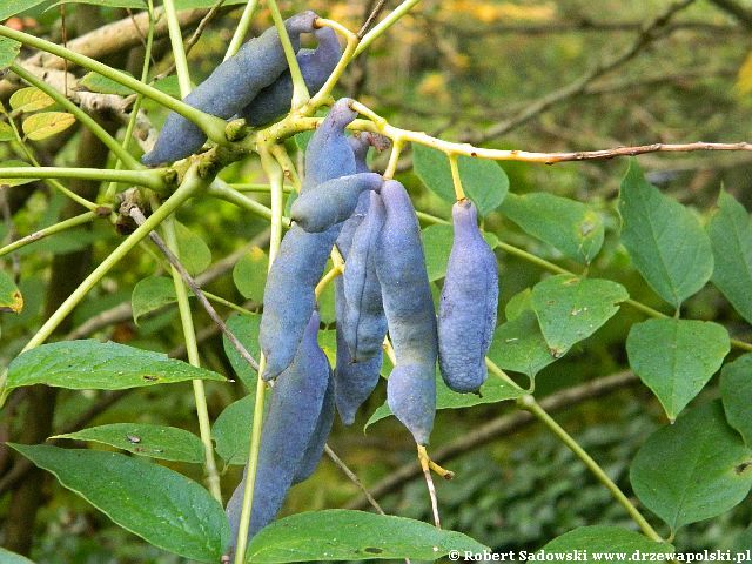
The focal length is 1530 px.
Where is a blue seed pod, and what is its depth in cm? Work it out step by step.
Pixel: (408, 313)
Opposite edges: (394, 181), (420, 442)
Size in pixels = √((420 - 394)² + (442 - 181)²) = 262 px
True size ≈ 8.6 cm
Depth = focal length × true size / size in pixels = 1530 × 8.6 / 262 = 50.2 cm
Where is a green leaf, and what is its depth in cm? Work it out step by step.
Pixel: (99, 368)
Opposite edges: (9, 366), (223, 380)
Size in pixels = √((223 - 9)² + (380 - 366)²) = 214 px
True size ≈ 7.4 cm
Depth = focal length × true size / size in pixels = 1530 × 7.4 / 214 = 52.9 cm
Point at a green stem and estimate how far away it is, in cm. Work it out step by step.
Pixel: (196, 363)
Opposite edges: (168, 217), (220, 502)
Size in pixels = √((220 - 168)² + (502 - 217)²) = 290 px
True size ≈ 11.7 cm
Depth = focal length × true size / size in pixels = 1530 × 11.7 / 290 = 61.7 cm
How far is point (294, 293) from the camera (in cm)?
50.7
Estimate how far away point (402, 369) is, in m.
0.506
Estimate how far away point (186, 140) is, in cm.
58.4
